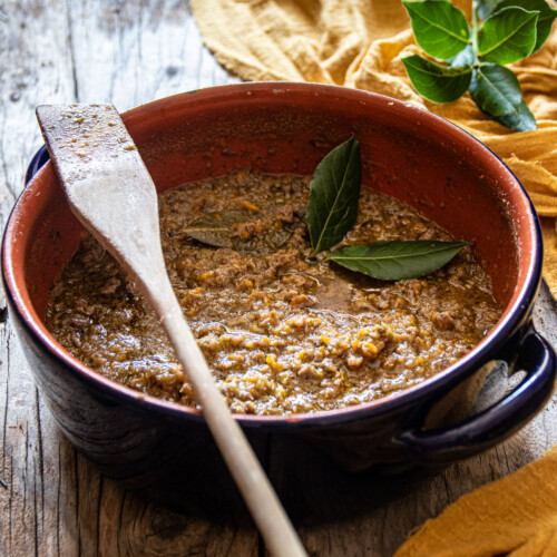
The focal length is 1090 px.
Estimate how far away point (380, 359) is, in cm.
46.6
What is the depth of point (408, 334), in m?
0.475
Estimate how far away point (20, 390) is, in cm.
50.6
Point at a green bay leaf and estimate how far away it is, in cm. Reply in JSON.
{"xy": [397, 257], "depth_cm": 50.7}
